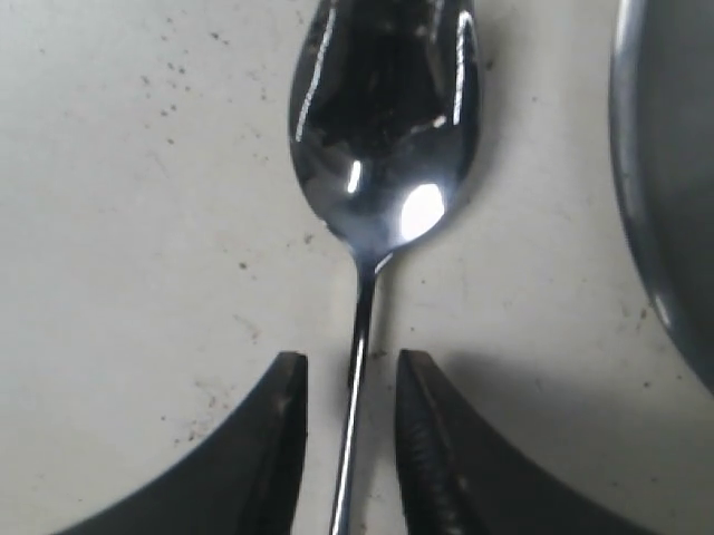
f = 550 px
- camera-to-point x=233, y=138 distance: 12.2 cm
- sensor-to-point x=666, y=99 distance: 10.6 cm
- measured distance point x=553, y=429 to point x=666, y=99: 8.0 cm
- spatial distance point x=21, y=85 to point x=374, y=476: 12.5 cm
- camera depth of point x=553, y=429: 13.6 cm
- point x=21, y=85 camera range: 12.2 cm
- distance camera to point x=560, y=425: 13.6 cm
